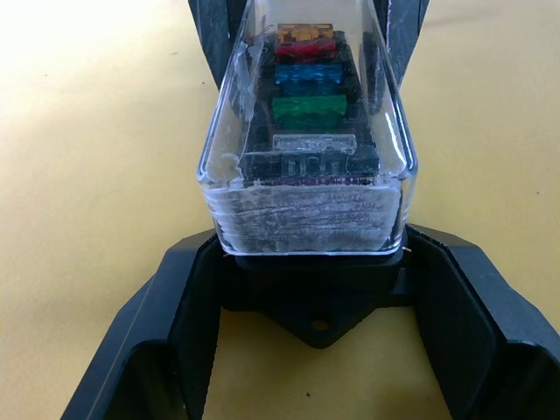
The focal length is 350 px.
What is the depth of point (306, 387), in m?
0.08
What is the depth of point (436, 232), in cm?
7.8
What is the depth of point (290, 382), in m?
0.08
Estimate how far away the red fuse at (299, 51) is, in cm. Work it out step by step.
True size ~ 1.8 cm
Endpoints: (275, 54), (335, 48)
Apparent size = sqrt((335 - 275)**2 + (54 - 48)**2) = 60 px
Depth = focal length * true size / apparent size = 350 * 1.8 / 60 = 10.5 cm
